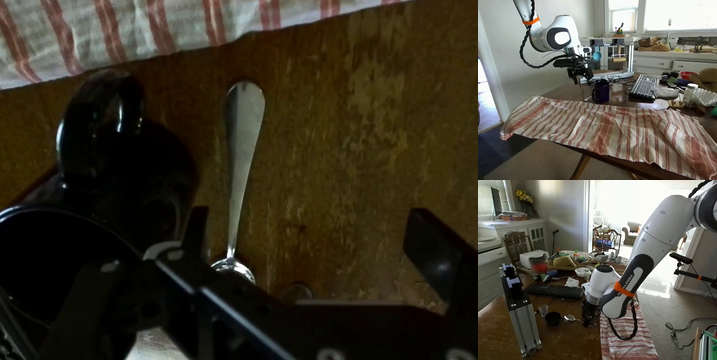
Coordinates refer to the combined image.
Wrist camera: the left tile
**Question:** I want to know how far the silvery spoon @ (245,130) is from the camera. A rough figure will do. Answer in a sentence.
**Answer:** By my estimate, the silvery spoon @ (245,130) is 22 centimeters from the camera.

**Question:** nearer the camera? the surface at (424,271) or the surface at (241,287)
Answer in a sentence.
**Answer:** For the surface at (424,271) versus the surface at (241,287), closer to the camera is the surface at (241,287).

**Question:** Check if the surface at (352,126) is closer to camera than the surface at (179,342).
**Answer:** no

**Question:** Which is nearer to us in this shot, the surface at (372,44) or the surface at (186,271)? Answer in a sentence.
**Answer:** From the camera's viewpoint, the closer of the surface at (372,44) and the surface at (186,271) is the surface at (186,271).

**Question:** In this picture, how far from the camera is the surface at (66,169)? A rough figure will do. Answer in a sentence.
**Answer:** Measured from the camera, the surface at (66,169) is 15 centimeters away.

